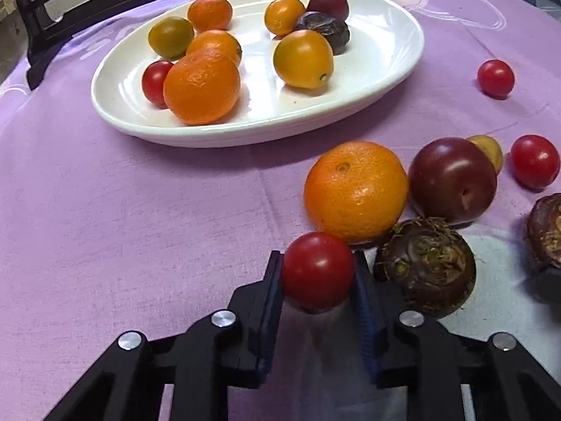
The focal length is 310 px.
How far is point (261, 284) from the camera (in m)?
0.098
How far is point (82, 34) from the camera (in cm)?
33.4
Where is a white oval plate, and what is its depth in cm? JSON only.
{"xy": [385, 45], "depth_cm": 22.3}
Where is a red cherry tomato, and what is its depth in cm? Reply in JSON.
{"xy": [319, 263], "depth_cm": 10.1}
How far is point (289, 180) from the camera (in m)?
0.155
